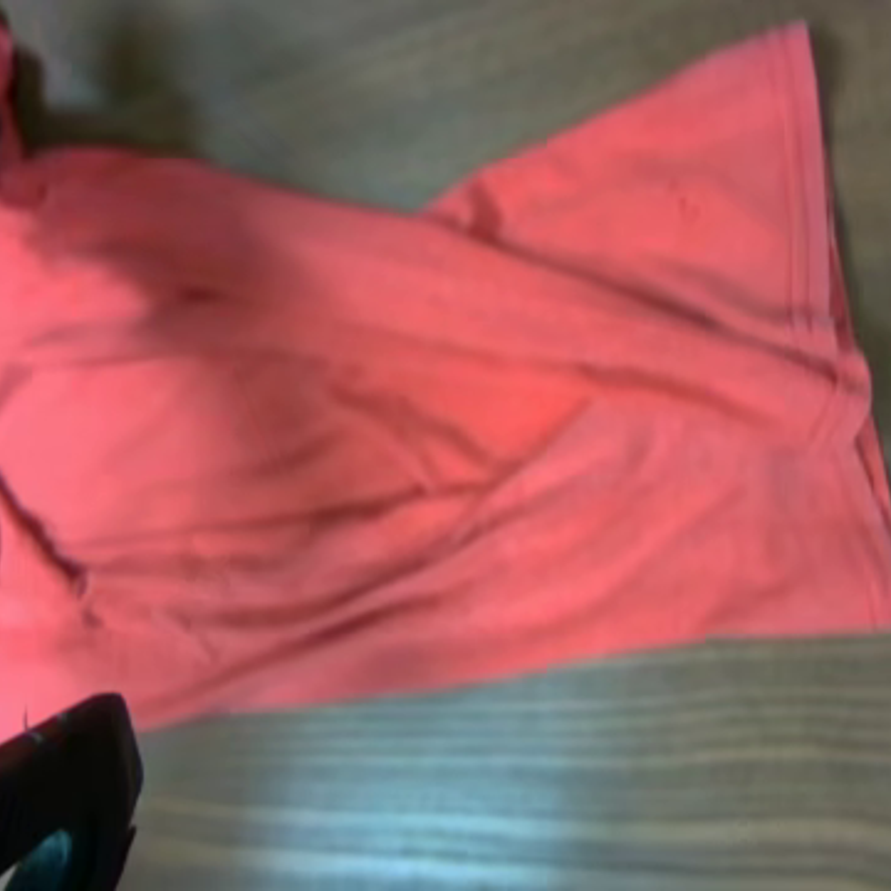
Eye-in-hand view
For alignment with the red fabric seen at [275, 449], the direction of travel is left.
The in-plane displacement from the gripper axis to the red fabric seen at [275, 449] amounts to 0.14 m to the left and 0.10 m down.
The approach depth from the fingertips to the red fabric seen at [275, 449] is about 0.30 m.
